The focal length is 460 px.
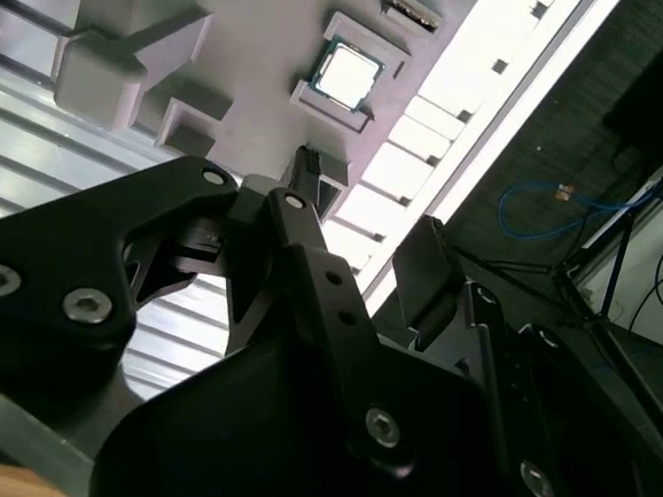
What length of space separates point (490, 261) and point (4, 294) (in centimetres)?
149.1

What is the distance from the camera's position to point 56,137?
339 millimetres

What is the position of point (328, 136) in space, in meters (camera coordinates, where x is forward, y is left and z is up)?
(0.329, 0.002, 0.082)

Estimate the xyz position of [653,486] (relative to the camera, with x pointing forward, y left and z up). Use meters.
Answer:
(0.086, -0.061, -0.045)

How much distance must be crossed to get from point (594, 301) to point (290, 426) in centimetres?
148.8

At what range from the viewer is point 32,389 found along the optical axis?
0.200 ft

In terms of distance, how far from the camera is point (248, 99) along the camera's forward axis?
31.4 centimetres

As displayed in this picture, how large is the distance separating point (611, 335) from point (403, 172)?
39.37 inches

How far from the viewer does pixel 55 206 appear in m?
0.08

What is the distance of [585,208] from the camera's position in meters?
1.33

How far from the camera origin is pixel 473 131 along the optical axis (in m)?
0.33

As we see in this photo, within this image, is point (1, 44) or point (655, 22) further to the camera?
point (655, 22)

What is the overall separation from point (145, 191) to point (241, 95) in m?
0.24

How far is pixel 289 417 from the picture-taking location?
0.07m

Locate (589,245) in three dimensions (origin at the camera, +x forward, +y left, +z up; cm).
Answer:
(111.4, -63.6, 0.9)

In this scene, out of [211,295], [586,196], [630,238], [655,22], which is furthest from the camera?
[586,196]

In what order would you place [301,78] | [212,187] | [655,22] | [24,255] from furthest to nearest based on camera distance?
[655,22] > [301,78] > [212,187] > [24,255]

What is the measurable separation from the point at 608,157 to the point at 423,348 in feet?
4.49

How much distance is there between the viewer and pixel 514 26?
29.2 cm

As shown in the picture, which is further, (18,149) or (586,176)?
(586,176)

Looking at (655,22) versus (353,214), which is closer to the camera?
(353,214)

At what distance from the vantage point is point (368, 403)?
6.8cm

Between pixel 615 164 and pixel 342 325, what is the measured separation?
143.7 cm
